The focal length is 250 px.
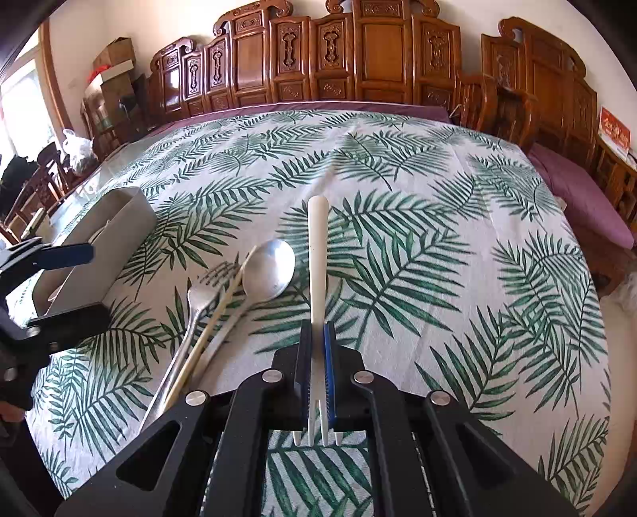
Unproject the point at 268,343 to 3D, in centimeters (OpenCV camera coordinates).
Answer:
(-3.2, 5.0, 15.7)

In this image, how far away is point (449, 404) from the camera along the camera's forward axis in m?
0.061

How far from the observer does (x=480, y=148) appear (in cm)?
32.4

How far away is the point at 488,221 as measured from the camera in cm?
20.9

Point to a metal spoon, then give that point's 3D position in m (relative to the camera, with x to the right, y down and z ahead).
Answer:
(268, 271), at (-0.036, 0.002, 0.181)

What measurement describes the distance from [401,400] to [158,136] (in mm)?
946

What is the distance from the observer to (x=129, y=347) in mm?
159

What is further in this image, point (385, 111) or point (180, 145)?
point (385, 111)

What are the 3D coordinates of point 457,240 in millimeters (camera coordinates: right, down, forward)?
(128, -26, 197)

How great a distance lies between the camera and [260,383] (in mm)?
74

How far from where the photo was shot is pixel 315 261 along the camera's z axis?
13.9cm

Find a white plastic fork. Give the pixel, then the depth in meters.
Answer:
(317, 254), 0.141 meters

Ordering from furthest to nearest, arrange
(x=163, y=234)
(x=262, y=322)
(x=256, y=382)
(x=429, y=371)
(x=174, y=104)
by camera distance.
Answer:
(x=174, y=104)
(x=163, y=234)
(x=262, y=322)
(x=429, y=371)
(x=256, y=382)

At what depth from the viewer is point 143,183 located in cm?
36.8

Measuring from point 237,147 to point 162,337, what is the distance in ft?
1.134

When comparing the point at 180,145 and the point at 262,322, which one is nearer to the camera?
the point at 262,322

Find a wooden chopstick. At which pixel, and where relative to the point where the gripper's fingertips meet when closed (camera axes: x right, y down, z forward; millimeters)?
[215, 322], offset (-76, 4, 38)

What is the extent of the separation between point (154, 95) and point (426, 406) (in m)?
2.200

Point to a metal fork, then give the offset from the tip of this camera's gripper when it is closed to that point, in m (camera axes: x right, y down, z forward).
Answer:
[198, 302], offset (-0.088, -0.012, 0.035)

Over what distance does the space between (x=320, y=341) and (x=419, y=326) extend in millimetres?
75

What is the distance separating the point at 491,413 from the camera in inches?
4.16
